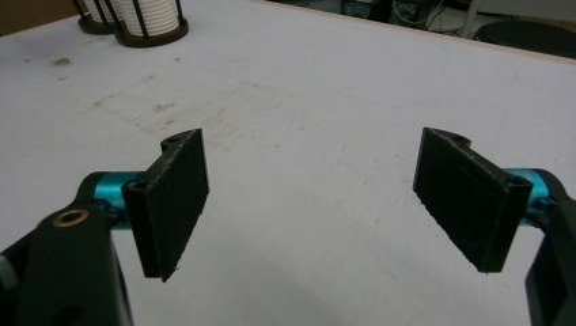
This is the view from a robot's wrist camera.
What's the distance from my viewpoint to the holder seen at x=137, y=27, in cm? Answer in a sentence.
In camera coordinates, the holder seen at x=137, y=27 has a depth of 40.9 centimeters.
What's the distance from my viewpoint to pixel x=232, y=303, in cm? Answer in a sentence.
In camera coordinates, pixel x=232, y=303 has a depth of 15.9 centimeters.
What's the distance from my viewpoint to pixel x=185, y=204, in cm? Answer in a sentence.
In camera coordinates, pixel x=185, y=204 has a depth of 9.4 centimeters.
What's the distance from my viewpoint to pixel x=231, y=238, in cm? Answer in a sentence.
In camera coordinates, pixel x=231, y=238 has a depth of 18.8 centimeters.
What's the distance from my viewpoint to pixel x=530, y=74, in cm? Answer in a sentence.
In camera coordinates, pixel x=530, y=74 has a depth of 32.8 centimeters.
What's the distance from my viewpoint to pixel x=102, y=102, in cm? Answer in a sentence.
In camera coordinates, pixel x=102, y=102 has a depth of 31.3 centimeters.
